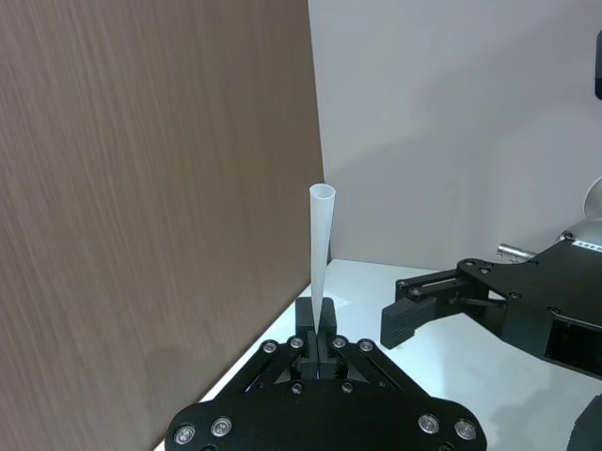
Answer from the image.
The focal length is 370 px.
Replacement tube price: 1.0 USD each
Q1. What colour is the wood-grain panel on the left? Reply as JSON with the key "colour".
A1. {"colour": "brown"}

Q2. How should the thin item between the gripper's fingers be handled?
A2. Hold it with a light, steady grip so that it isn't crushed or bent.

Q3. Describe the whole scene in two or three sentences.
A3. A black gripper at the bottom of the view holds a slim, white, tube-like item upright. Another black mechanical arm or gripper reaches in from the right. Behind them are a brown wood-grain panel, a plain pale grey wall and a white surface below.

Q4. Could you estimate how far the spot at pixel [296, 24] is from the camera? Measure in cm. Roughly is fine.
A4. 63 centimeters.

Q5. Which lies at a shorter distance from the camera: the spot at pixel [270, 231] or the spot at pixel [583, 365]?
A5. The spot at pixel [583, 365].

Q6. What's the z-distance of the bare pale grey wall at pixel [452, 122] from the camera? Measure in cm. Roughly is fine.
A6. 63 centimeters.

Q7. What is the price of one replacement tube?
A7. 1.0 USD

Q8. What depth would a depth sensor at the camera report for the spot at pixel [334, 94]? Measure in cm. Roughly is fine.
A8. 69 centimeters.

